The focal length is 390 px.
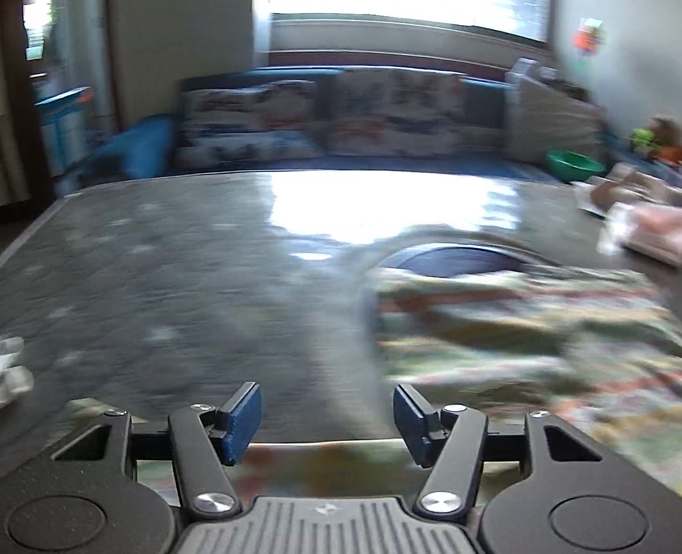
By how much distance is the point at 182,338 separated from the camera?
291 mm

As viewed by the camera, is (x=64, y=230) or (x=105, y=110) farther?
(x=105, y=110)

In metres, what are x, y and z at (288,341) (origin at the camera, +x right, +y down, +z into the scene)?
(-0.040, 0.049, 0.294)

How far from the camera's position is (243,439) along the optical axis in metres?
0.105

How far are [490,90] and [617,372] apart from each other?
75.02 inches

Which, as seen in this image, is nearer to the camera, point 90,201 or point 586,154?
point 90,201

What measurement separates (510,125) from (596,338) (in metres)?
1.808

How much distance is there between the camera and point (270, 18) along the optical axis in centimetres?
208.6

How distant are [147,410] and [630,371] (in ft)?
1.262

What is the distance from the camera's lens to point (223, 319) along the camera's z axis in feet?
1.020

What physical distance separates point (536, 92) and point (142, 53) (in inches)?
81.00

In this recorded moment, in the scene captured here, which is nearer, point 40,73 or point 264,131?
point 264,131

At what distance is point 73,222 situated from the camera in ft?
1.516

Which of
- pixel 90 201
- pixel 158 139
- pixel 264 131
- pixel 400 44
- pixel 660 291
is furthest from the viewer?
pixel 400 44

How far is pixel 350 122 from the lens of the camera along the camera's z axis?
5.591ft

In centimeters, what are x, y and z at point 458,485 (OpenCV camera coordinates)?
(2.3, 4.0, 6.5)

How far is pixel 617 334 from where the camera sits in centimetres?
29.8

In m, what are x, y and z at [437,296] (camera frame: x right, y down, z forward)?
(0.083, 0.016, 0.327)

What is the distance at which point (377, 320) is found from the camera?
1.044 ft

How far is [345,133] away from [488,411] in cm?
165.1

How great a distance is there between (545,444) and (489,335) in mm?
238

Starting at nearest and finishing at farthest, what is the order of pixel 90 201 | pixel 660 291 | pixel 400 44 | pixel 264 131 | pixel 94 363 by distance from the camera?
pixel 94 363 → pixel 660 291 → pixel 90 201 → pixel 264 131 → pixel 400 44

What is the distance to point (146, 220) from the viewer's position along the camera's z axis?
1.506 feet
